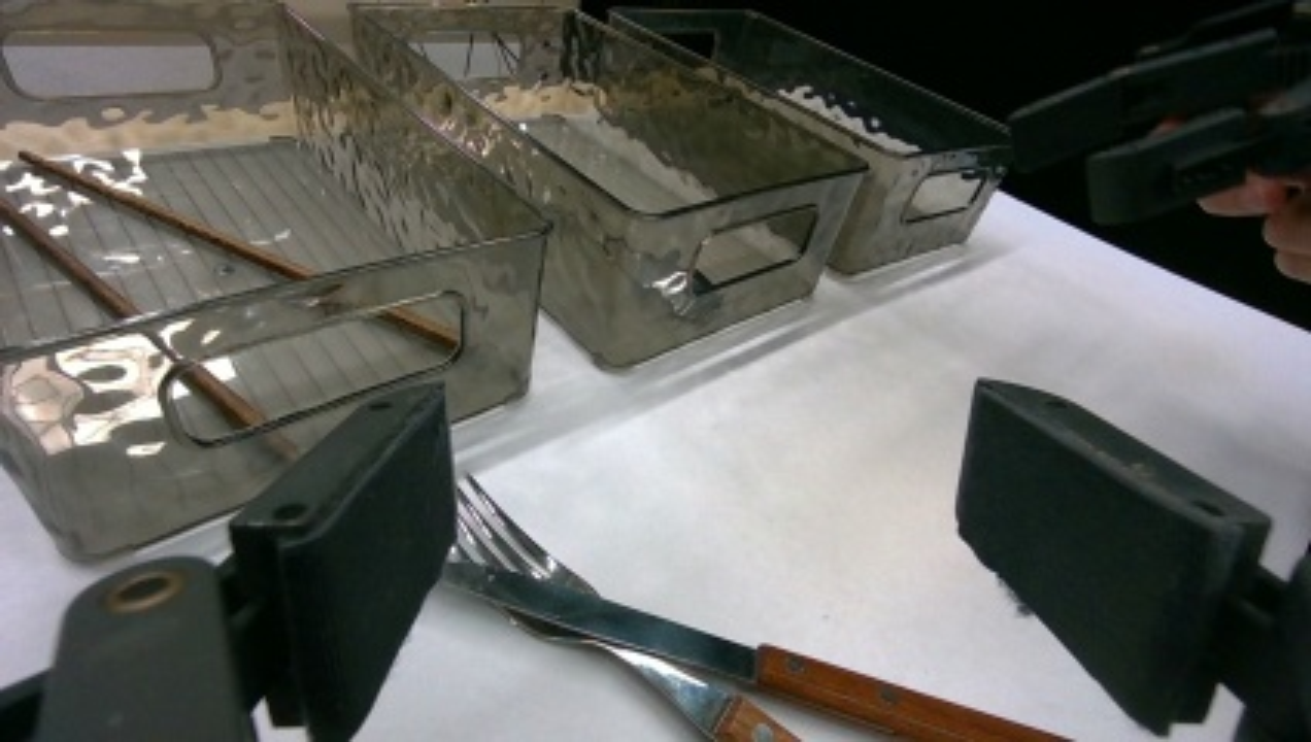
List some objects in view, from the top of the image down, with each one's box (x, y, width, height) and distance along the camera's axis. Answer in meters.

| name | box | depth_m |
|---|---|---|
| clear gray plastic bin | [0, 0, 550, 560] | 0.299 |
| clear gray plastic bin | [349, 3, 517, 365] | 0.288 |
| clear gray plastic bin | [609, 6, 402, 269] | 0.366 |
| brown wooden chopstick | [19, 151, 439, 198] | 0.280 |
| brown wooden chopstick | [0, 198, 297, 260] | 0.226 |
| fork with wooden handle | [451, 476, 347, 266] | 0.215 |
| knife with wooden handle | [442, 563, 622, 179] | 0.183 |

